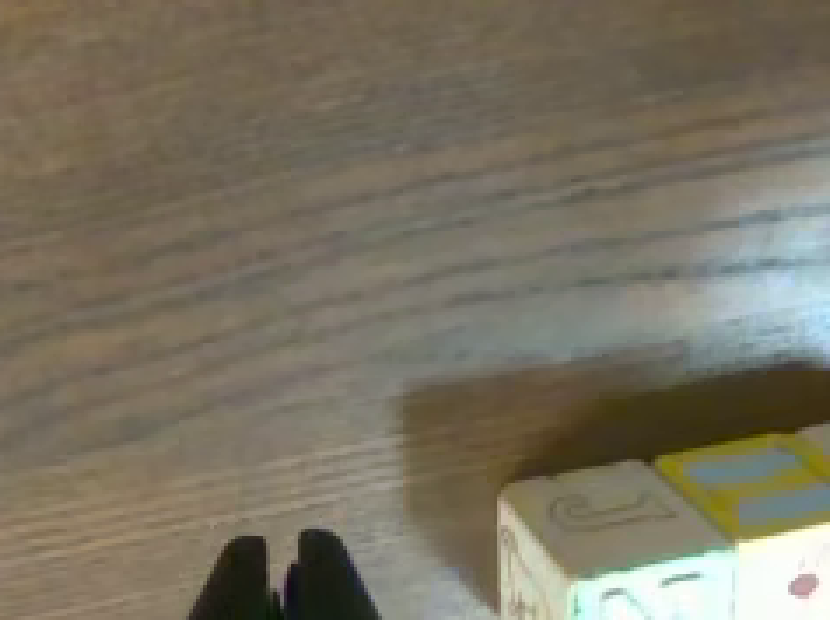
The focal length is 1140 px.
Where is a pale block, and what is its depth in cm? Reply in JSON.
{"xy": [614, 555], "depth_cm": 18.6}
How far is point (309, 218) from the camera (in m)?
0.188
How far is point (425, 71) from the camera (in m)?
0.187
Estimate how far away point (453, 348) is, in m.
0.200
